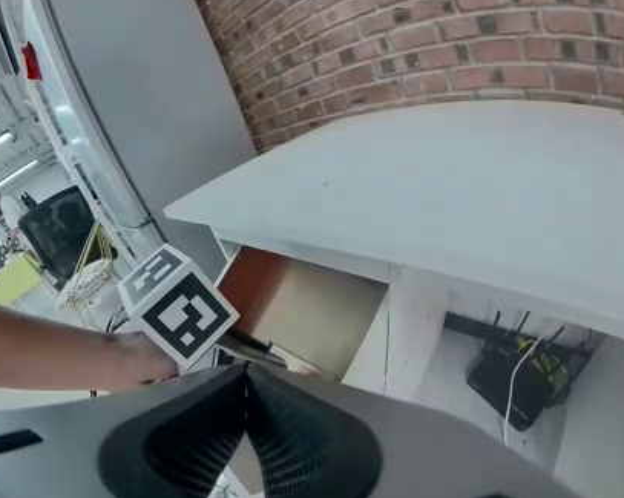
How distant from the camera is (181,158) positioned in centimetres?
64.0

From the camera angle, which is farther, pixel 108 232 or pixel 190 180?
pixel 108 232

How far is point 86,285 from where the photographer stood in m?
0.790

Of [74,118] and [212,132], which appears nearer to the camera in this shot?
[74,118]

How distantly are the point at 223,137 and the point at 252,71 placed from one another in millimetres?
290

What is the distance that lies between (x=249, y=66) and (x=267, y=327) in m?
0.911

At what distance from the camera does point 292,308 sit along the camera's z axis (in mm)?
410

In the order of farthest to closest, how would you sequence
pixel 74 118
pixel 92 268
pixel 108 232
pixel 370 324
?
1. pixel 92 268
2. pixel 108 232
3. pixel 74 118
4. pixel 370 324

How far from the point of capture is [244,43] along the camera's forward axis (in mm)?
678

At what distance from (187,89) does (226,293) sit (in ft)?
2.279

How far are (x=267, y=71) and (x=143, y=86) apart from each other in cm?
43.4

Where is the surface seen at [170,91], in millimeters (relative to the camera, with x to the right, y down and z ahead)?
(-414, -518, 567)

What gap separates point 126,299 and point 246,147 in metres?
0.854

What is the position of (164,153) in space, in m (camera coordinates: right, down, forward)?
(-0.436, -0.305, 0.591)

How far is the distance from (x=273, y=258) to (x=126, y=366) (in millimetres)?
369

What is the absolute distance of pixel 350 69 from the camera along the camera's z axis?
1.971 feet

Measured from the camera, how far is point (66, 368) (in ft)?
0.342

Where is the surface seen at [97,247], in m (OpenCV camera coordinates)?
(-1.412, -0.026, 1.125)

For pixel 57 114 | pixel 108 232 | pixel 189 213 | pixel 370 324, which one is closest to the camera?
pixel 189 213

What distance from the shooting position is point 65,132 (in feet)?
1.748

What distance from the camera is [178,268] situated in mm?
144

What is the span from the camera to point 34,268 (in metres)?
1.383

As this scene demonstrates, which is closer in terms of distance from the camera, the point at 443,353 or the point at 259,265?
the point at 259,265
